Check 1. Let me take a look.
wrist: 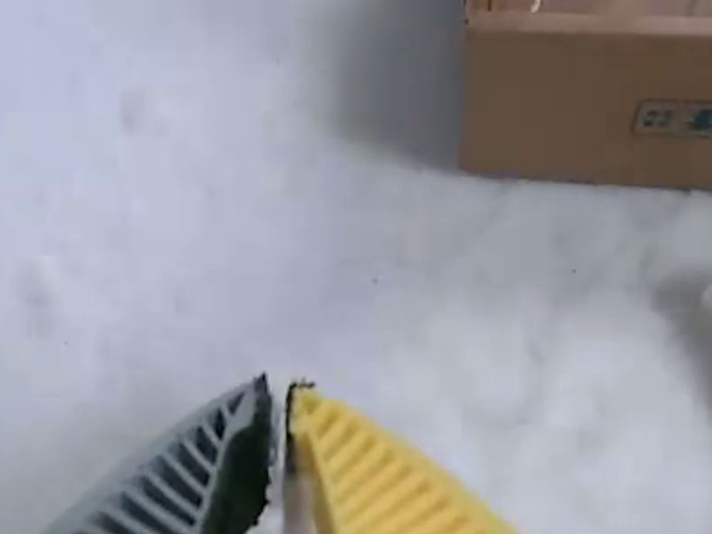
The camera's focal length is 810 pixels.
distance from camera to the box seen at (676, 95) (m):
0.15
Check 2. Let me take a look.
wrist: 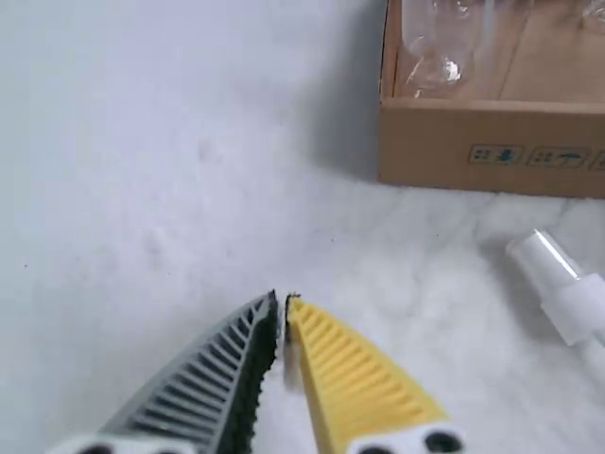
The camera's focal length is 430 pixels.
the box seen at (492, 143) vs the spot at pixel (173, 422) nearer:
spot at pixel (173, 422)
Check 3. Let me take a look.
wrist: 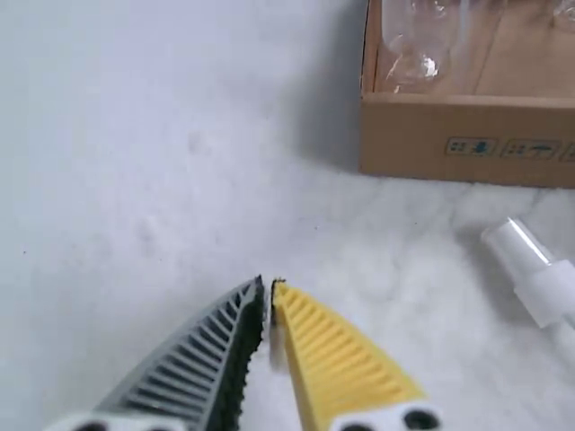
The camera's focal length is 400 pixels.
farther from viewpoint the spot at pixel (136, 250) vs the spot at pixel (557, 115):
spot at pixel (136, 250)
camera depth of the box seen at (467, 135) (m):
0.15
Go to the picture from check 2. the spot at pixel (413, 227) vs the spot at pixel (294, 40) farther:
spot at pixel (294, 40)
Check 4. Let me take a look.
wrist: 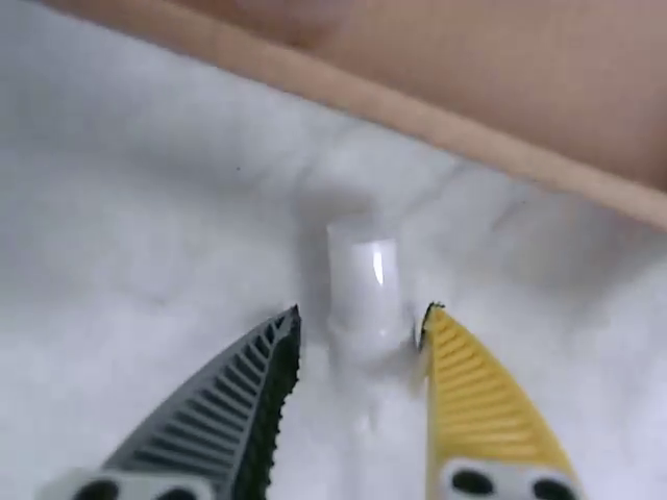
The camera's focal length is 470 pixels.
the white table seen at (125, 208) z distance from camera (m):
0.12
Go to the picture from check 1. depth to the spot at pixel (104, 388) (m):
0.18
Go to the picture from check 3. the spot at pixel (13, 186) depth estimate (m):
0.23
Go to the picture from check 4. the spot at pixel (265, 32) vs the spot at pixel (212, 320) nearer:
spot at pixel (265, 32)
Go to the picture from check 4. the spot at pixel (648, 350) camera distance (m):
0.14
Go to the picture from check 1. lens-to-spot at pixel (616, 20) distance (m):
0.14
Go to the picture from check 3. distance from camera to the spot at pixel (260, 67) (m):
0.23
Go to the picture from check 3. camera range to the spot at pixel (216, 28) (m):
0.25
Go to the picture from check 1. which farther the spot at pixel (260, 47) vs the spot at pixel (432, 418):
spot at pixel (260, 47)
